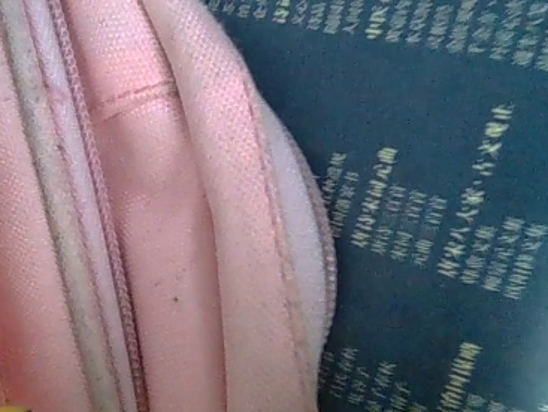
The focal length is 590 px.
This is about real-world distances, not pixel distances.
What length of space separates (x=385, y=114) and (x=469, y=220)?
0.068 ft

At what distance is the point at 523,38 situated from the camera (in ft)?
0.29

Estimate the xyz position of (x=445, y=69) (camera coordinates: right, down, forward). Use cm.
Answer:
(2.5, -2.0, 9.1)

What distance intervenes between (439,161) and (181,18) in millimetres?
47

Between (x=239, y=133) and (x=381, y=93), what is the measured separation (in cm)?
2.3

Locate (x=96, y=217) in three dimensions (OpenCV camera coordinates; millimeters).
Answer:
(-31, 2, 101)

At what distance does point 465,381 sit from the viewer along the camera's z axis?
0.10 meters

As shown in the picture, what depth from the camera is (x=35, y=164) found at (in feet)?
0.31

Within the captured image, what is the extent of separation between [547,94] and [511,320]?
0.03 metres

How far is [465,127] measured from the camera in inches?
3.58

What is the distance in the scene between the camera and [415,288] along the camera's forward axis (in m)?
0.10

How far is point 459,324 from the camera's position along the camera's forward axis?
0.10 metres

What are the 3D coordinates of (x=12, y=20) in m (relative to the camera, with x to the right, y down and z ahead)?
(-0.044, -0.031, 0.094)

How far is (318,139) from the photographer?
10.1 centimetres

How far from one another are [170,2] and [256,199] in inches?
1.42

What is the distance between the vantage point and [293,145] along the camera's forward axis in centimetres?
10.0

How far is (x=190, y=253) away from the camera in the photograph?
10.1 centimetres

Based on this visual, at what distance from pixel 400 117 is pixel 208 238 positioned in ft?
0.12
